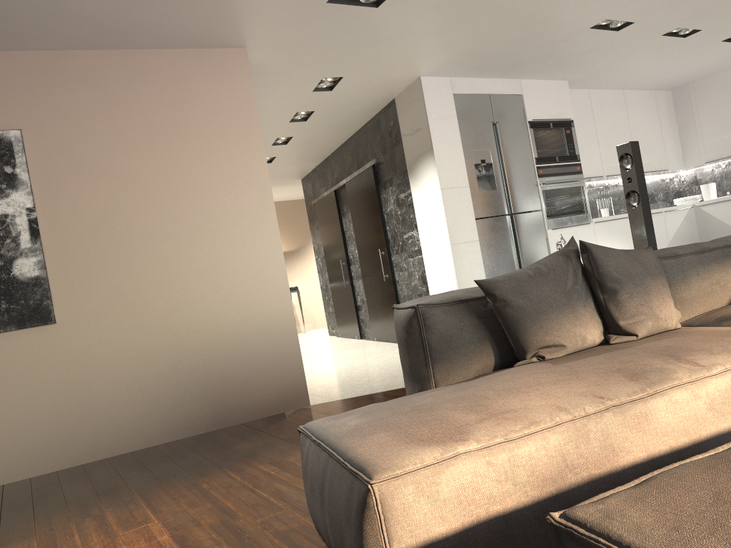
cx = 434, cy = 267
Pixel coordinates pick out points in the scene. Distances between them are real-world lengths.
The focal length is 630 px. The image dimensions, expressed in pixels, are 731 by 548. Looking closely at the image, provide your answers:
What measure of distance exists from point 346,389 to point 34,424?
6.48 ft

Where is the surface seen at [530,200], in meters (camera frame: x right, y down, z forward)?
(0.95, -0.67, 6.25)

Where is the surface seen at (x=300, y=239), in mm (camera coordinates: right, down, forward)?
(-2546, -541, 11962)

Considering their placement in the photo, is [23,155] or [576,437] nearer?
[576,437]

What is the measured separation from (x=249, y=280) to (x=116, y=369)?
964 mm

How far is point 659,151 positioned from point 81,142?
6.47 meters

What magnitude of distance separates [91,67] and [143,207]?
920 mm

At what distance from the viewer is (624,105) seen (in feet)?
24.9

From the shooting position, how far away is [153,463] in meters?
3.45

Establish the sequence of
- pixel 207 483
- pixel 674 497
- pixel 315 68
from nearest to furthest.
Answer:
1. pixel 674 497
2. pixel 207 483
3. pixel 315 68

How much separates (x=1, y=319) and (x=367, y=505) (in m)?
3.27

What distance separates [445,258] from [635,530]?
4937 millimetres

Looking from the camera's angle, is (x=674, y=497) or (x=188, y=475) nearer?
(x=674, y=497)

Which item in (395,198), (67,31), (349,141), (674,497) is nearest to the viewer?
(674,497)

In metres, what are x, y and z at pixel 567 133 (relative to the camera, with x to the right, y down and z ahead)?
(1.41, -1.42, 6.65)

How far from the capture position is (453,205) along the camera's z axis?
18.8 ft

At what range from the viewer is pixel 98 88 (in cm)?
392

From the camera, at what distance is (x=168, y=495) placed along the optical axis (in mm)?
2795

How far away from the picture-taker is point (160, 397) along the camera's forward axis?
3944mm

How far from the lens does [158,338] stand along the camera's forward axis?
3964 mm

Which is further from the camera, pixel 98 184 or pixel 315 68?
pixel 315 68

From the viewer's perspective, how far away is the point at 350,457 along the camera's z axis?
1.49 m

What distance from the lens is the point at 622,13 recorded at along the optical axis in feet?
16.3
